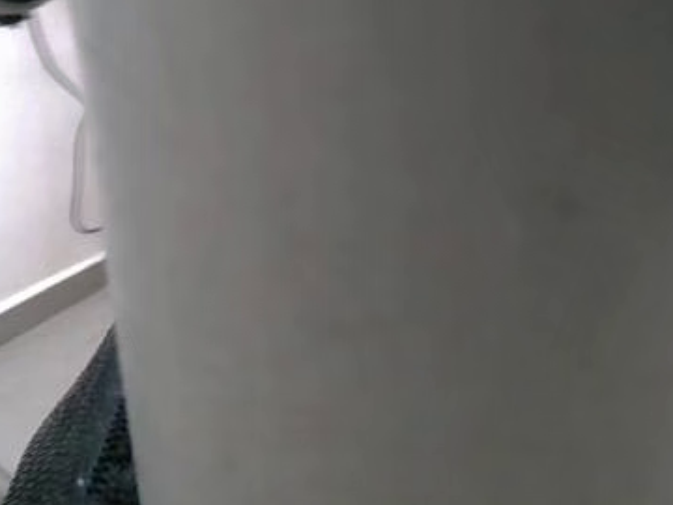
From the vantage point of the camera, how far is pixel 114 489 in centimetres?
6.4

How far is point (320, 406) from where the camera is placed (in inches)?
2.15

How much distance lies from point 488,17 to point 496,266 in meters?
0.015

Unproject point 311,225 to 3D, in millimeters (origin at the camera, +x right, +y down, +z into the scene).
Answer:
(-2, -2, 48)

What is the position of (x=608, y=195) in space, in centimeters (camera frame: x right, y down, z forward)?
(1.6, -0.3, 4.5)

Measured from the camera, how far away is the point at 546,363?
50mm

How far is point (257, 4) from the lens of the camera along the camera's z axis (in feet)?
0.142

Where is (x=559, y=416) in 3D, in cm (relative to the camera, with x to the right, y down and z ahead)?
(1.5, 1.1, 5.2)

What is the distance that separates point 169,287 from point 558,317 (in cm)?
2.7

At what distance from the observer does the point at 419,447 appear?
0.179 feet

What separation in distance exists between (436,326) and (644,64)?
2.0cm

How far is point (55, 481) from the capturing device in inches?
2.52

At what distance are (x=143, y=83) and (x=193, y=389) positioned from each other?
0.024 m

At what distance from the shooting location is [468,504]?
57mm

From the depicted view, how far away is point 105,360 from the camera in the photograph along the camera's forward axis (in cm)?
7.8

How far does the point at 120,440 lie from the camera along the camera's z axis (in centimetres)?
6.8

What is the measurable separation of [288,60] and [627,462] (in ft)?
0.118
